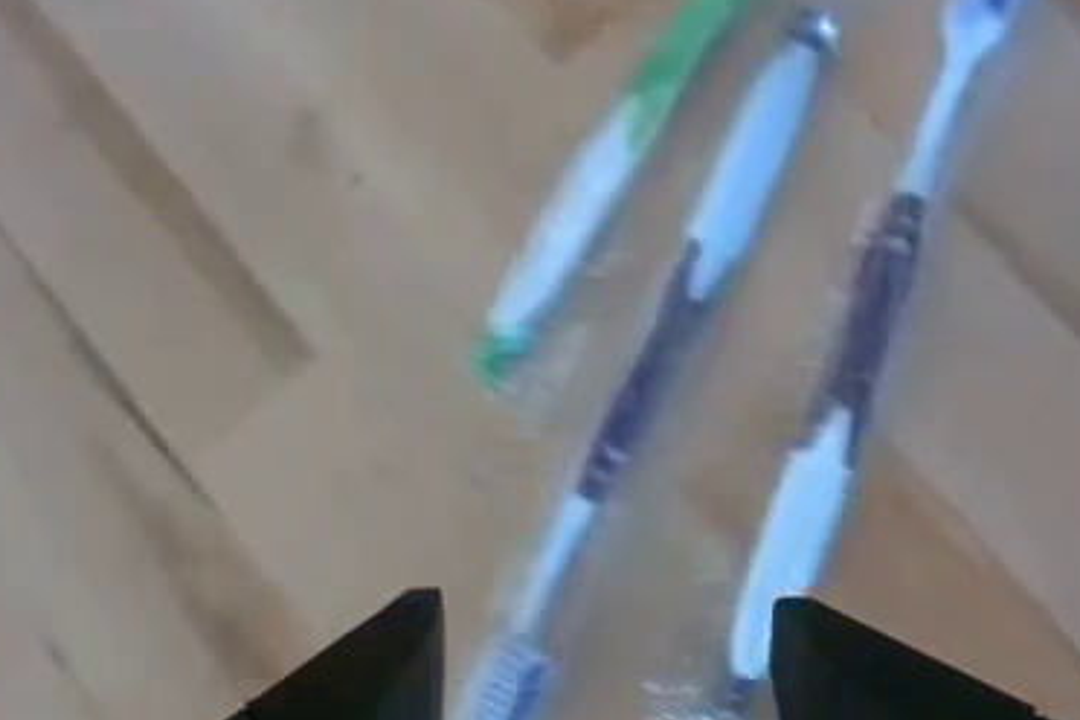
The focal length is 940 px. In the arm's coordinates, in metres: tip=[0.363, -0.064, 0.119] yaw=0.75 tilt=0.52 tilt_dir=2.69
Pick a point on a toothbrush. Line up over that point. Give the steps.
Toothbrush: pixel (765, 129)
Going straight down, the gripper lands at: (669, 614)
Gap right in the picture: about 0.024 m
Gap up in the picture: about 0.108 m
Picture right, in the arm's axes = (cos(yaw), sin(yaw)) = (cos(0.75), sin(0.75)) = (0.732, 0.682)
Picture up, in the arm's axes = (-sin(yaw), cos(yaw)) = (-0.682, 0.732)
Move = gap right * picture right + gap up * picture up = 0.024 * (0.732, 0.682) + 0.108 * (-0.682, 0.732) = (-0.056, 0.095) m
Target = tip + move = (0.363, -0.064) + (-0.056, 0.095) = (0.307, 0.031) m
Distance to move = sqrt((-0.056)^2 + 0.095^2) = 0.110 m
Lined up already (within 0.02 m)? 0.110 >= 0.02, so no
